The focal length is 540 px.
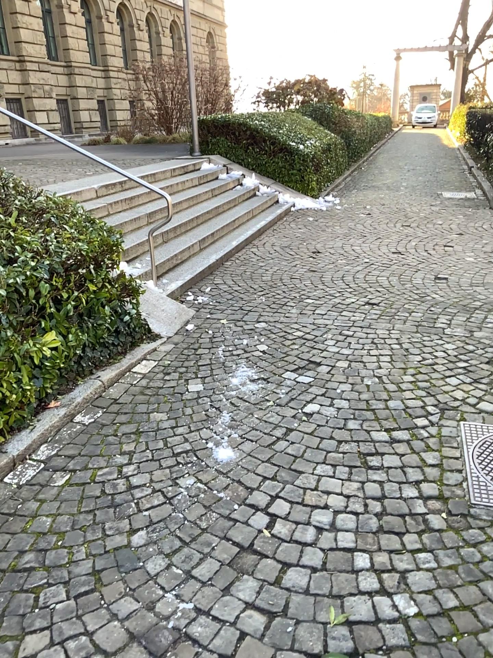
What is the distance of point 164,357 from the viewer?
397cm

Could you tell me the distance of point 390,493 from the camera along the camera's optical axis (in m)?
2.44

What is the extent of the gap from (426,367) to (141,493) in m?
2.08

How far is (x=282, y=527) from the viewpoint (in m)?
2.26

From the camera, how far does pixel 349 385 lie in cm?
344

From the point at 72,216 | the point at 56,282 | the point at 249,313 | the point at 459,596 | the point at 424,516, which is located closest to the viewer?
the point at 459,596

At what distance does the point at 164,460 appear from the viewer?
2775 millimetres

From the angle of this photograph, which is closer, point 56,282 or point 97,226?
point 56,282

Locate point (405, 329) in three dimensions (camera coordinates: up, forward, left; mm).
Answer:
(-57, 4277, -1262)

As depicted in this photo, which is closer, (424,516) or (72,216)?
(424,516)

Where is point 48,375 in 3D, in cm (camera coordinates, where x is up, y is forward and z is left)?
(-32, 320, 116)

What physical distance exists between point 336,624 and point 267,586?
28 cm

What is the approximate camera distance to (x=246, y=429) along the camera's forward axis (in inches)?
118

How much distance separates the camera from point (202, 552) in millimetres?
2145

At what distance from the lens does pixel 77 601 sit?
6.41 feet

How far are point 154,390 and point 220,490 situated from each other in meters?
1.15

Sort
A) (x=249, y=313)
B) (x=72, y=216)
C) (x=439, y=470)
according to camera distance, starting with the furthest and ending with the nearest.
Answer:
(x=249, y=313) > (x=72, y=216) > (x=439, y=470)

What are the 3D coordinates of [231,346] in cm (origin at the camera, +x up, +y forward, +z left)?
(-19, 411, 11)

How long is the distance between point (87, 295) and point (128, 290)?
0.49m

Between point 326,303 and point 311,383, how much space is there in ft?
5.10

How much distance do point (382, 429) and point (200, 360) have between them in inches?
58.1

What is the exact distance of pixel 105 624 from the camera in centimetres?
186
